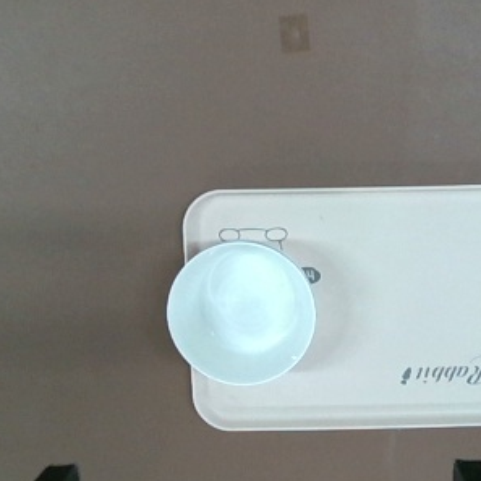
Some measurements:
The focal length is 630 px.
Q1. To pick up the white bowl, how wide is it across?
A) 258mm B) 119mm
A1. B

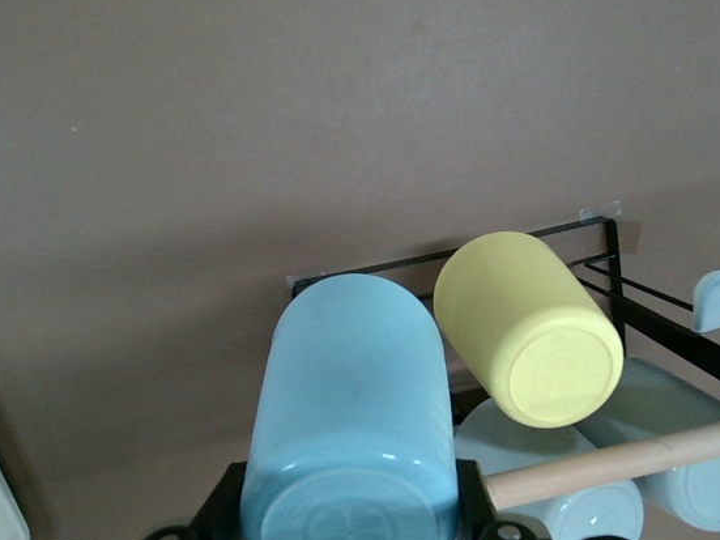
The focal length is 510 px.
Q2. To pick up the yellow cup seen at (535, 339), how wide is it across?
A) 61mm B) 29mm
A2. A

